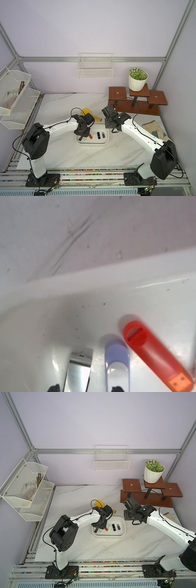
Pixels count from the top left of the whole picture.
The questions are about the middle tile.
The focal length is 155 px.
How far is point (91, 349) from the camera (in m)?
0.123
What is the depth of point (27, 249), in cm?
11.2
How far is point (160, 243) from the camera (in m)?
0.100
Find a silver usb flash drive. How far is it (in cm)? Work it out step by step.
Location: (77, 381)
Edges: (65, 382), (88, 386)
Span in the image = √((88 - 65)² + (386 - 382)²) = 23 px
Physical span ≈ 1.9 cm
Distance from the camera = focal length × physical span / span in the image = 155 × 1.9 / 23 = 12.8 cm
